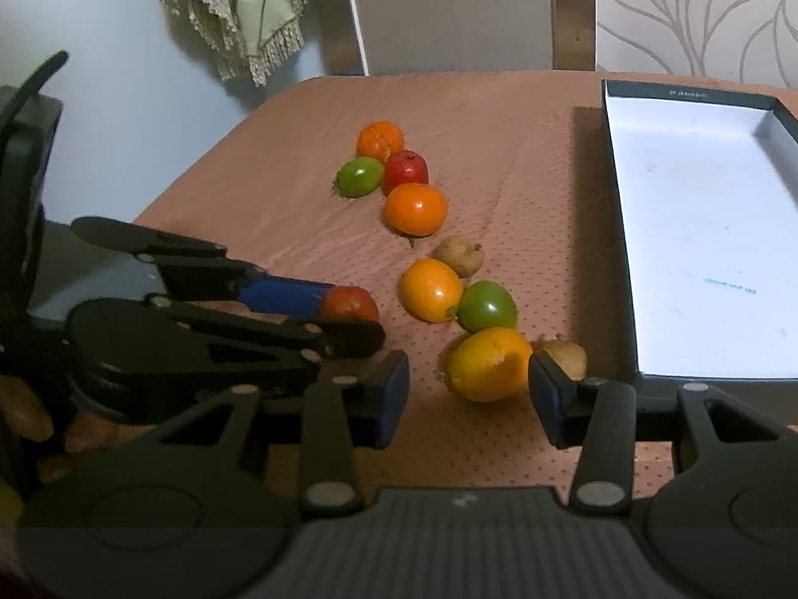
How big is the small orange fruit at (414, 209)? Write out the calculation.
True size ≈ 4.0 cm
Opposite edges: (384, 207), (447, 213)
Size in pixels = sqrt((447 - 384)^2 + (213 - 207)^2) = 63 px
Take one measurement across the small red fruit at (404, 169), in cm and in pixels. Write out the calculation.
True size ≈ 3.1 cm
Opposite edges: (384, 174), (426, 164)
Size in pixels = sqrt((426 - 384)^2 + (174 - 164)^2) = 43 px
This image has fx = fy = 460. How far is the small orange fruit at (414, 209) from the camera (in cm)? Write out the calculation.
Depth = focal length * true size / size in pixels = 460 * 4.0 / 63 = 29.2 cm
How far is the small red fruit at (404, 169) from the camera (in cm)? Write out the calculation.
Depth = focal length * true size / size in pixels = 460 * 3.1 / 43 = 33.2 cm
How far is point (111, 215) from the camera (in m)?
0.493
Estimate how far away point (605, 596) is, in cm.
3.7
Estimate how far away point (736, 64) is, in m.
0.563
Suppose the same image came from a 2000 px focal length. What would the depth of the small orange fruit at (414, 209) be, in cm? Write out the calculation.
Depth = focal length * true size / size in pixels = 2000 * 4.0 / 63 = 127.0 cm
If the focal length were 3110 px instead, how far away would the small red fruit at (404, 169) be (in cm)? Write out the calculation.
Depth = focal length * true size / size in pixels = 3110 * 3.1 / 43 = 224.2 cm
